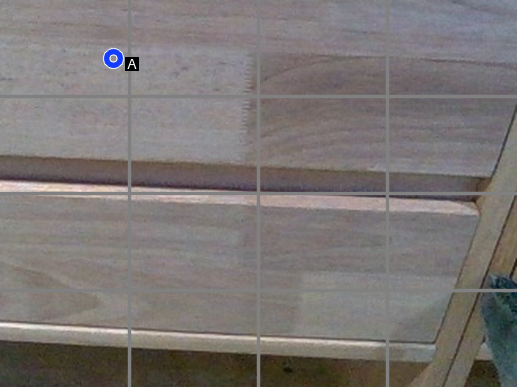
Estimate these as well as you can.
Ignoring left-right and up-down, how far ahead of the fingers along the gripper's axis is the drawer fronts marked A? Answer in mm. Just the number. 286
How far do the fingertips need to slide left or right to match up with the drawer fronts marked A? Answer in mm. 46 left
